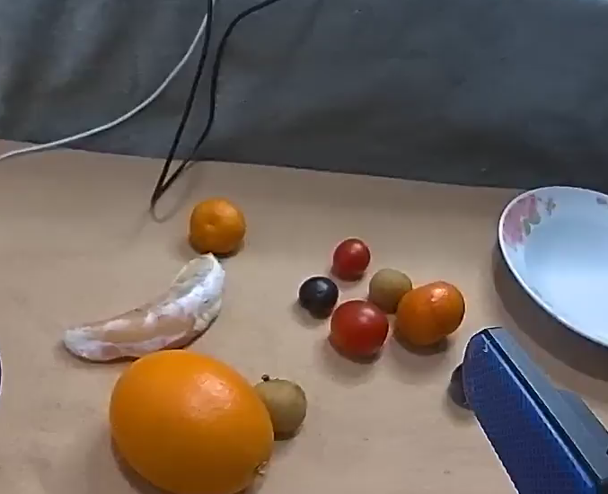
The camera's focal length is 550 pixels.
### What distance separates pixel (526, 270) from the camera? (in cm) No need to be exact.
Roughly 36 cm

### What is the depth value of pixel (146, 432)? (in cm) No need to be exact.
Roughly 21 cm

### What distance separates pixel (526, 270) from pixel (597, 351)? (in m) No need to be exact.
Roughly 0.08 m

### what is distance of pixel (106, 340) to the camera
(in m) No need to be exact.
Roughly 0.28 m

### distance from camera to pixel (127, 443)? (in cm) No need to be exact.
Roughly 21 cm

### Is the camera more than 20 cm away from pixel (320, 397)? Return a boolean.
True

